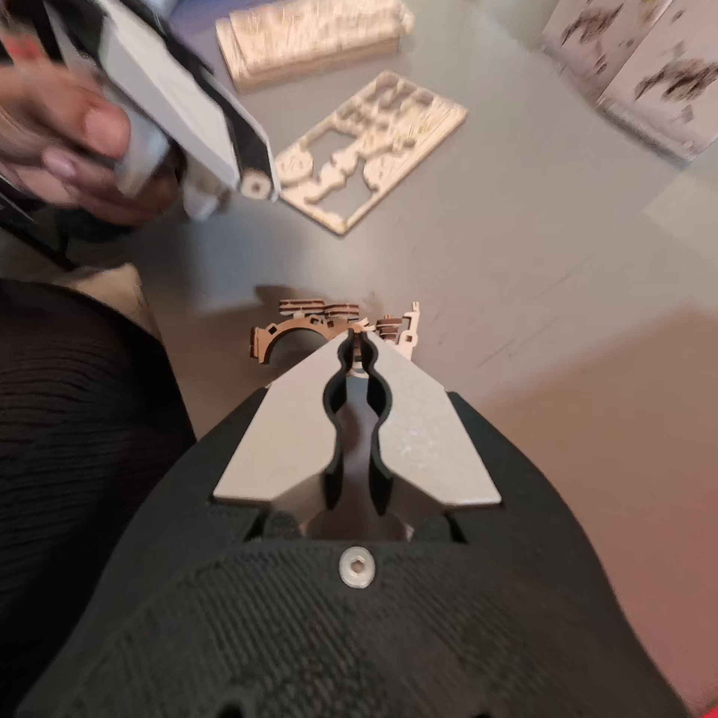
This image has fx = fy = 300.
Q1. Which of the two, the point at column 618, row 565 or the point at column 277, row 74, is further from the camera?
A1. point at column 277, row 74

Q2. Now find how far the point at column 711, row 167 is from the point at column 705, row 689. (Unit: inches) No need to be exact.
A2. 13

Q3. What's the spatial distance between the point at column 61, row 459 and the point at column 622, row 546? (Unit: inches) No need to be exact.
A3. 10

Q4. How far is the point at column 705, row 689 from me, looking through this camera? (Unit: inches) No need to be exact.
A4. 5

